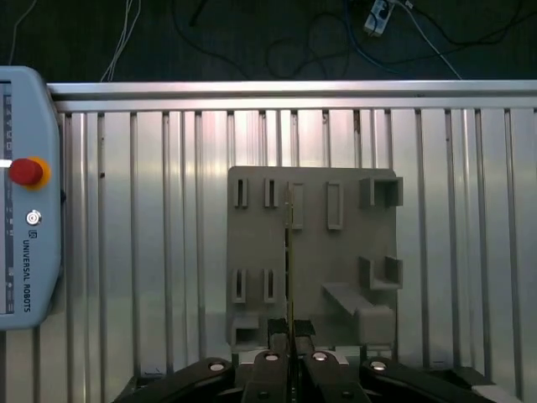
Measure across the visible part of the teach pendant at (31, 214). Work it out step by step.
Actual span ~ 28.9 cm
Edges: (31, 69), (31, 327)
Apparent span = 327 - 69 = 258 px
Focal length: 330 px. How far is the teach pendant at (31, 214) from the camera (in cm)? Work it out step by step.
Depth = focal length * actual span / apparent span = 330 * 28.9 / 258 = 37.0 cm
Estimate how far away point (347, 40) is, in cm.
125.6
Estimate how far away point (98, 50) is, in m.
1.23
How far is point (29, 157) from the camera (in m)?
0.37
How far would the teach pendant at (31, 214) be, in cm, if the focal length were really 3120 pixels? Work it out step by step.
Depth = focal length * actual span / apparent span = 3120 * 28.9 / 258 = 349.5 cm
